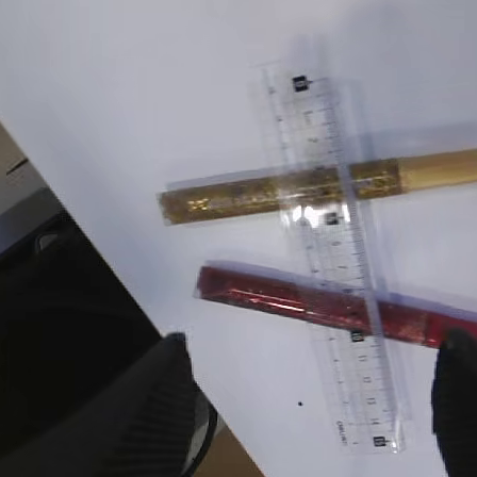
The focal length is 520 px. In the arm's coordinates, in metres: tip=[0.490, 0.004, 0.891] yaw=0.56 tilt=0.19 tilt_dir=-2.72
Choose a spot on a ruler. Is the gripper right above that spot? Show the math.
Ruler: at (333, 257)
Spot straight below the gripper: (348, 217)
Gap right in the image ≈ -0.005 m
Gap up in the image ≈ -0.018 m
Image right, in the arm's axes = (cos(yaw), sin(yaw)) = (cos(0.56), sin(0.56)) = (0.847, 0.531)
Image up, in the arm's axes = (-sin(yaw), cos(yaw)) = (-0.531, 0.847)
Move = gap right × image right + gap up × image up = -0.005 × (0.847, 0.531) + (-0.018) × (-0.531, 0.847) = (0.005, -0.018) m
Target = tip + move = (0.490, 0.004) + (0.005, -0.018) = (0.495, -0.014) m
Length of the move = √(0.005² + (-0.018)²) = 0.019 m
Lined up (within 0.02 m)? 0.019 < 0.02, so yes
